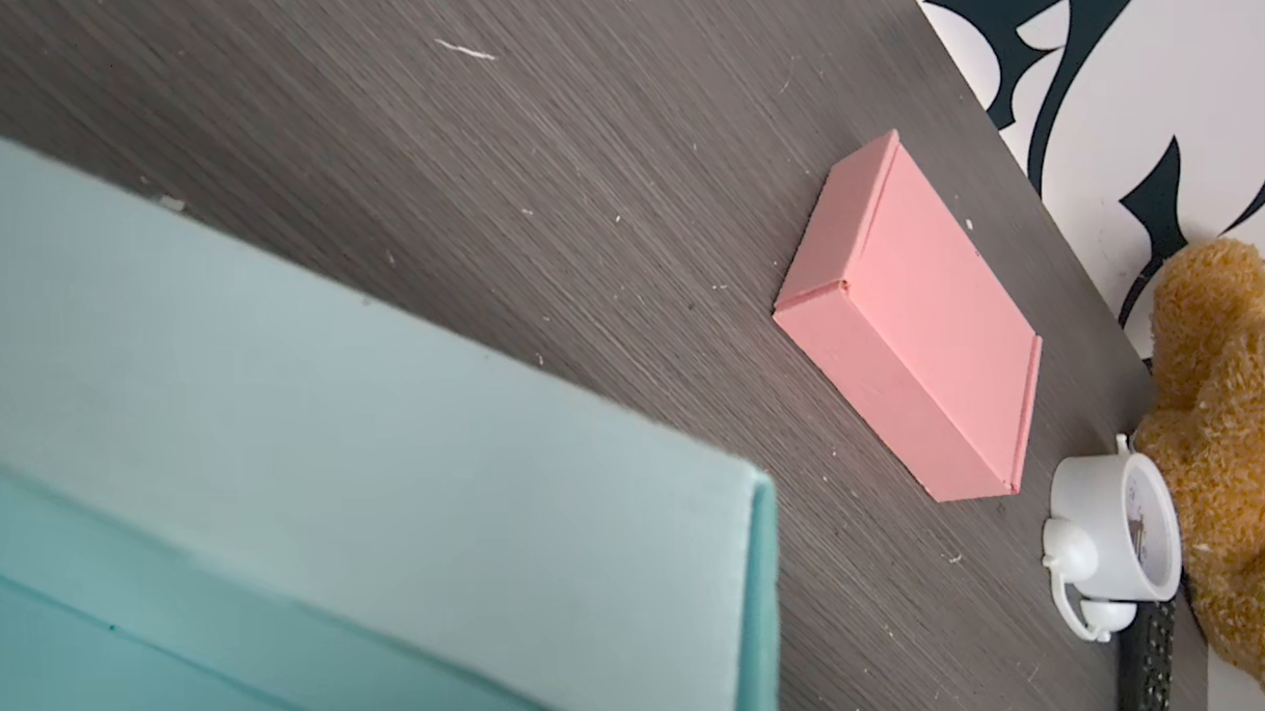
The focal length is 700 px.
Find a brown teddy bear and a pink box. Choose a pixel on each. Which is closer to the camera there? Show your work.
Brown teddy bear: pixel (1259, 374), depth ≈ 42.8 cm
Pink box: pixel (898, 308), depth ≈ 31.2 cm
Depths: 31.2 < 42.8
Closer: pink box
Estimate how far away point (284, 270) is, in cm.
7.8
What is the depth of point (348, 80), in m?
0.231
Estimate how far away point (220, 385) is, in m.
0.069
